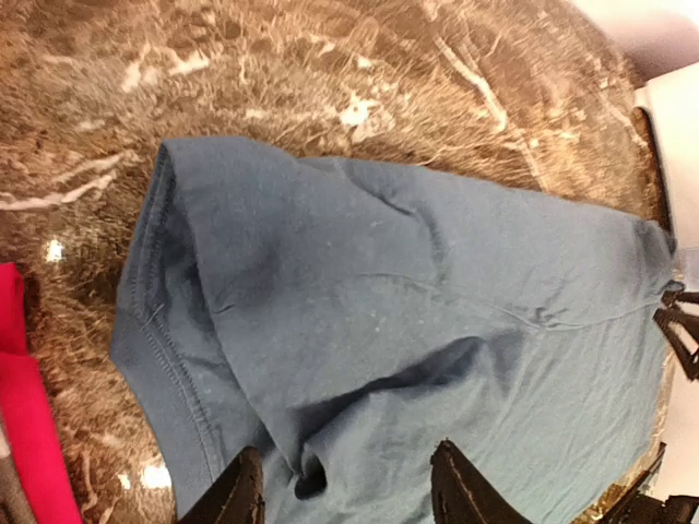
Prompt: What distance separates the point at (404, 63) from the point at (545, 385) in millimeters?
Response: Approximately 264 millimetres.

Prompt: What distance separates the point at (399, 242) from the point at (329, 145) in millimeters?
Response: Approximately 60 millimetres.

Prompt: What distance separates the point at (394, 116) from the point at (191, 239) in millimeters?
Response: Approximately 131 millimetres.

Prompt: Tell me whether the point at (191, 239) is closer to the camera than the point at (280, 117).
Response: Yes.

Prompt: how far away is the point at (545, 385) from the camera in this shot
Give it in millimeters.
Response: Approximately 265 millimetres.

